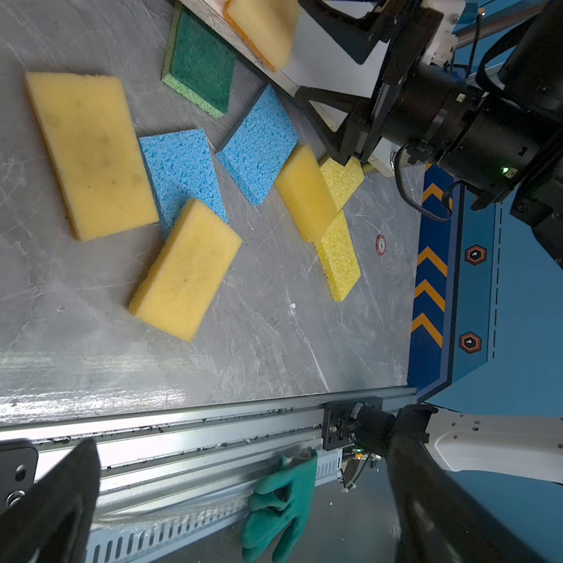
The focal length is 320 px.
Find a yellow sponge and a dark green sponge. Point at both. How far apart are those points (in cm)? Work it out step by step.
Yellow sponge: at (79, 104), depth ≈ 24.1 cm
Dark green sponge: at (198, 65), depth ≈ 31.5 cm
Gap in the image plane ≈ 10.9 cm
Depth gap = 31.5 - 24.1 = 7.4 cm
Total distance = √(gap in the image plane² + depth gap²) = √(10.9² + 7.4²) = 13.2 cm
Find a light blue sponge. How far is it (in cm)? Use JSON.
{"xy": [254, 153], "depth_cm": 37.5}
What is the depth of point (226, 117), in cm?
36.5
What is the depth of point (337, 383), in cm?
54.2
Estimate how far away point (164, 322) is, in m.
0.29
